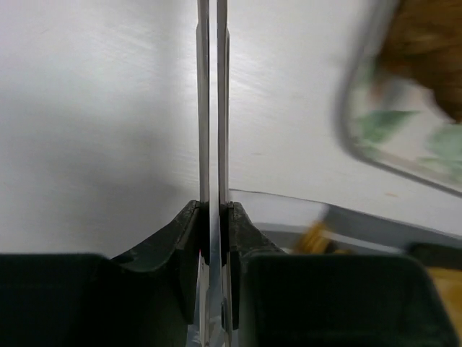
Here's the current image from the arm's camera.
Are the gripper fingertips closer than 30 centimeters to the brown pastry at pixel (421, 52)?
Yep
